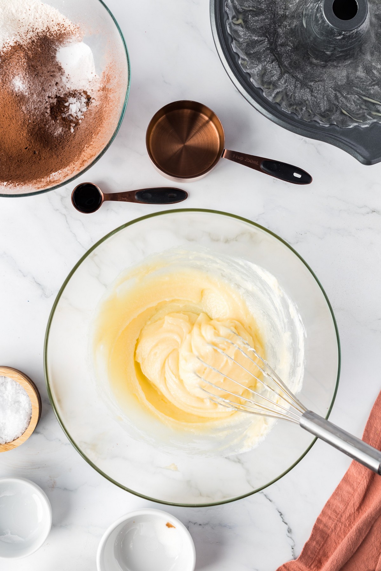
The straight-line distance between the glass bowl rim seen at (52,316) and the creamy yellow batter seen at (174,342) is 5.1 inches.
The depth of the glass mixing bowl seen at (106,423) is 21.8 inches.
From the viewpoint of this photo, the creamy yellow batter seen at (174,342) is 23.6 inches away.
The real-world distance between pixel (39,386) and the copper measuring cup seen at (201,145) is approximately 11.8 inches.
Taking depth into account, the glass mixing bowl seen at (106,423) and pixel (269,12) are 16.1 inches apart.
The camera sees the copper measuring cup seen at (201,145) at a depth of 23.6 inches.
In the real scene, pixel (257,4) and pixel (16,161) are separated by 10.6 inches, point to point.
